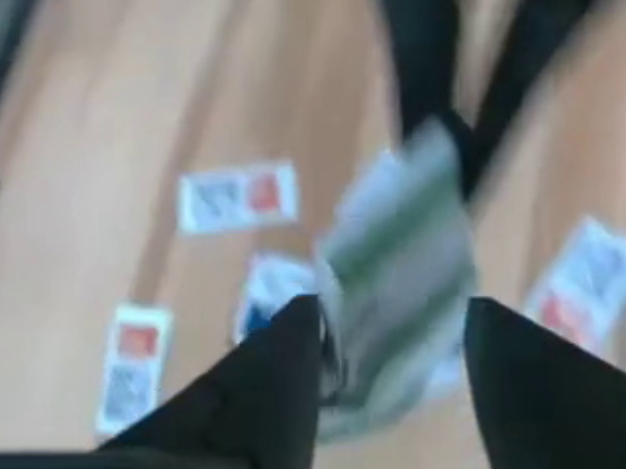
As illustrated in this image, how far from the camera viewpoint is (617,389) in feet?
0.233

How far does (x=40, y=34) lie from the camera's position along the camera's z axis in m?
0.405

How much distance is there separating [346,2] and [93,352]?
233mm

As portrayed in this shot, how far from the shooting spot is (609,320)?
27.6 cm

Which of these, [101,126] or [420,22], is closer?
[420,22]

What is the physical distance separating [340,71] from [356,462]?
0.650 ft

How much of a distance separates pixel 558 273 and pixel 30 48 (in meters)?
0.341

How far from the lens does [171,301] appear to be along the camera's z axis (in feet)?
1.088

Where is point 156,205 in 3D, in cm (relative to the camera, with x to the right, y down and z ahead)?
(-8.5, -1.6, 35.0)

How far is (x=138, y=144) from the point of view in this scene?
0.363 m

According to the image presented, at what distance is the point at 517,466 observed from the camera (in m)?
0.083

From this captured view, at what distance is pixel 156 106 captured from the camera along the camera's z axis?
14.46 inches

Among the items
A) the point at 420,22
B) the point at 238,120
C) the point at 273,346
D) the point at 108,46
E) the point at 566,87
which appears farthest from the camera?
the point at 108,46

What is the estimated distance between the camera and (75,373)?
335 millimetres

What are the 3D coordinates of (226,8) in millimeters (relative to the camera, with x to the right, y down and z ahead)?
(-51, -133, 374)

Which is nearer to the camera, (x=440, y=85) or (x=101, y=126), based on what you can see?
(x=440, y=85)

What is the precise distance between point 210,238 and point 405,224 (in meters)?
0.227

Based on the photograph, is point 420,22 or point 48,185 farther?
point 48,185

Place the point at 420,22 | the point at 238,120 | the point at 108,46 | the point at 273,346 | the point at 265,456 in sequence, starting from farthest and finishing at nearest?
the point at 108,46
the point at 238,120
the point at 420,22
the point at 273,346
the point at 265,456

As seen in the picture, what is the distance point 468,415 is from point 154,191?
0.200 meters

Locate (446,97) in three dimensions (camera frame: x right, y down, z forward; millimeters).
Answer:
(27, -27, 125)

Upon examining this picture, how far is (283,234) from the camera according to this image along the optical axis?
1.070 ft

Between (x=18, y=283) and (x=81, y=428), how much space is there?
3.56 inches
